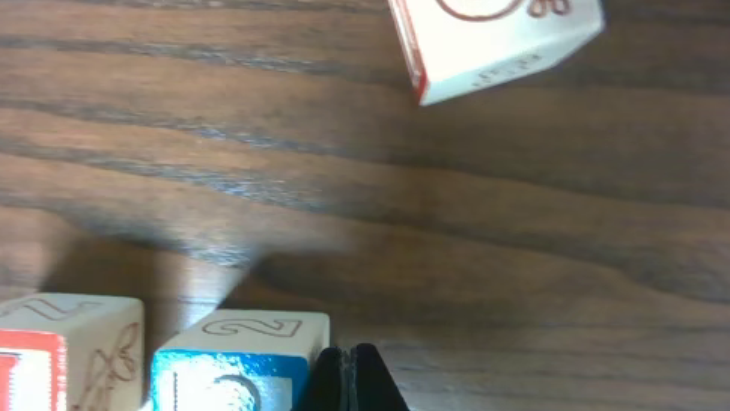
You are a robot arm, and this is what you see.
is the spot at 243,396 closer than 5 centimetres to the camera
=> Nope
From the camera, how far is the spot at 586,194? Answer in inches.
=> 4.4 inches
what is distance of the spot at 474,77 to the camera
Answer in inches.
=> 3.7 inches
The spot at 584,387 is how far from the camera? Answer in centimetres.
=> 11.4 centimetres
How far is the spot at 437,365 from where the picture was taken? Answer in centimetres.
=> 11.6 centimetres
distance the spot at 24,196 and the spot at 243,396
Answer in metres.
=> 0.083 metres
